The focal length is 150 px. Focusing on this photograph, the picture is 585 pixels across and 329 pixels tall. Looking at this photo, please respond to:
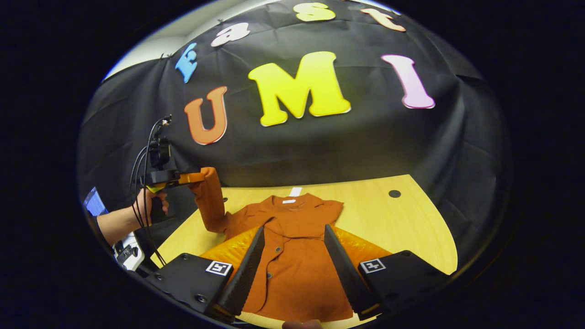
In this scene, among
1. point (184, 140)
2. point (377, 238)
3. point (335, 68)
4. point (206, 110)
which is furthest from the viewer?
point (184, 140)

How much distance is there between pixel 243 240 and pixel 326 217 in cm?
40.4

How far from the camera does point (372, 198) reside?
516 millimetres

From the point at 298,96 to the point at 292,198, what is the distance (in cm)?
48.6

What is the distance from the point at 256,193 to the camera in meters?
0.755

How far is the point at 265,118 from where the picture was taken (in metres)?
0.562

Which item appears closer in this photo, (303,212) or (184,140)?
(303,212)

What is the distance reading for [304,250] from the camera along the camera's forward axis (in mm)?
362

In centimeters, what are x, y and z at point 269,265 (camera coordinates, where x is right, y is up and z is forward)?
(-6.5, -29.7, 31.2)

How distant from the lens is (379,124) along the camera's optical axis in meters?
0.472

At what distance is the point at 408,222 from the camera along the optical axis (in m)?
0.340

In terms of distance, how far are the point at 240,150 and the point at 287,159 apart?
229 millimetres

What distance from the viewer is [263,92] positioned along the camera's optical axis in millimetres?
513

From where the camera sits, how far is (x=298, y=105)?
50.9 cm

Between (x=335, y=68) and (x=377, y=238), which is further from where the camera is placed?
(x=335, y=68)

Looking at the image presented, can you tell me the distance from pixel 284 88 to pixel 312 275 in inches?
27.25

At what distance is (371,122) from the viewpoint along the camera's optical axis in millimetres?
475

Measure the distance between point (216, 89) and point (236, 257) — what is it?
0.740 metres

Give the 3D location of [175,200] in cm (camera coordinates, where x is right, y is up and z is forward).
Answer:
(-77.6, -24.0, 71.6)

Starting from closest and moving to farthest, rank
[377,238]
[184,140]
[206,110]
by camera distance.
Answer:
[377,238]
[206,110]
[184,140]

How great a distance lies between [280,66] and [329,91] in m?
0.229

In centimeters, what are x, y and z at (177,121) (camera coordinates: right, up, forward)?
(-70.3, 32.0, 64.1)

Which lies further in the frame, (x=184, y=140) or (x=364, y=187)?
(x=184, y=140)
